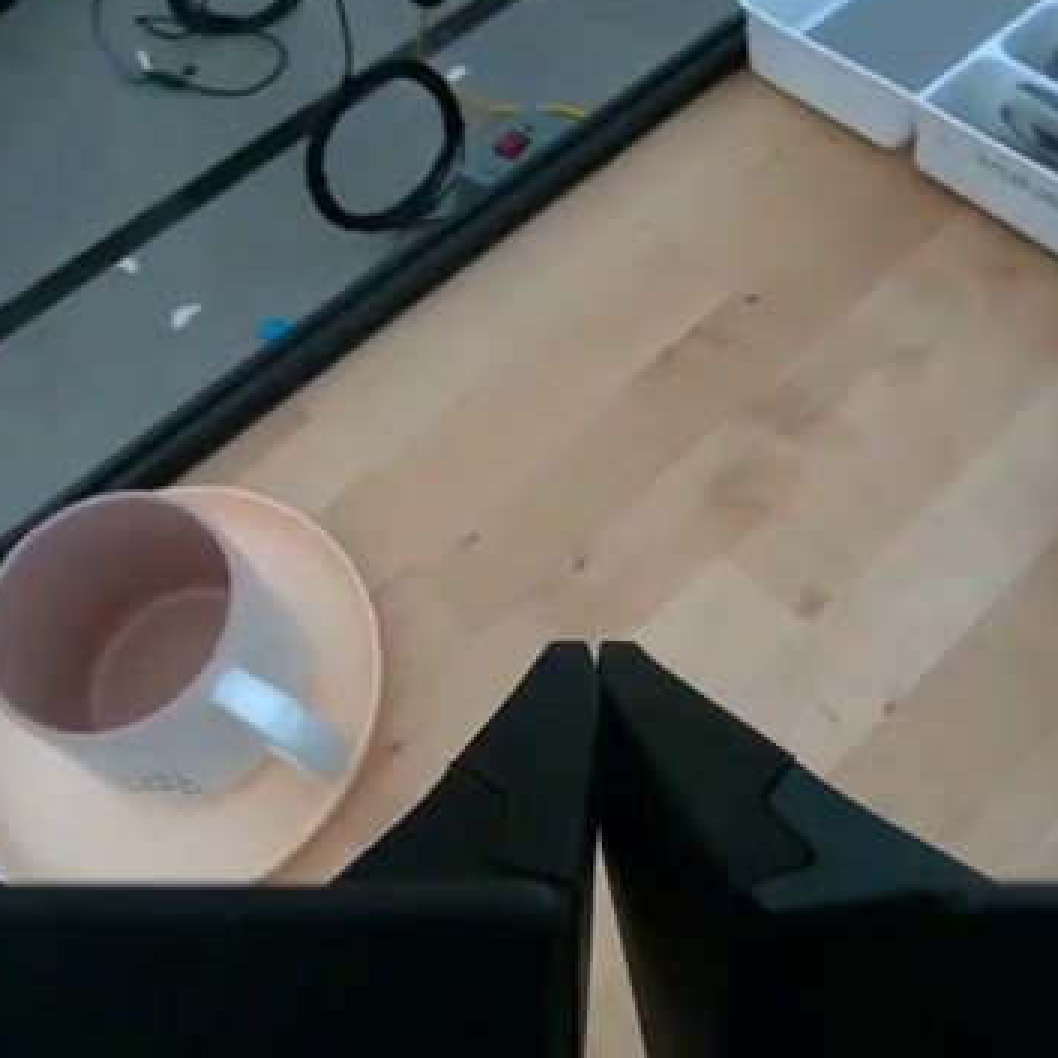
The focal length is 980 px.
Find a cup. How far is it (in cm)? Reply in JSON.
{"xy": [145, 654], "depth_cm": 41.7}
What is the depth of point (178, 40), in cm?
205.8
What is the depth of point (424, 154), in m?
1.752
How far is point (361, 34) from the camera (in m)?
2.006
